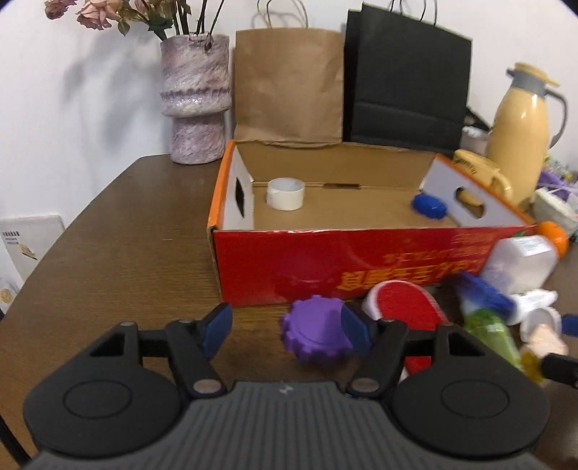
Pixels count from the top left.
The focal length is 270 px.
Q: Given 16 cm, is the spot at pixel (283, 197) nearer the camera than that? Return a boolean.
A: False
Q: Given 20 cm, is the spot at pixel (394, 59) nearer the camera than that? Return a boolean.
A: False
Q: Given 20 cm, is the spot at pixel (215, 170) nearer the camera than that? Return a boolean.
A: False
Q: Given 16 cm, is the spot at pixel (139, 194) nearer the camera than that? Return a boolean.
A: False
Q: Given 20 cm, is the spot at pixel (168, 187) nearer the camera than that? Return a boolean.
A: False
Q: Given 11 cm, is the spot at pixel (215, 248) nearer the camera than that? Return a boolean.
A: False
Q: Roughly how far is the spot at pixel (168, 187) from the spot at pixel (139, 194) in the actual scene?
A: 4.6 cm.
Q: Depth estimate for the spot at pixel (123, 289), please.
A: 20.2 cm.
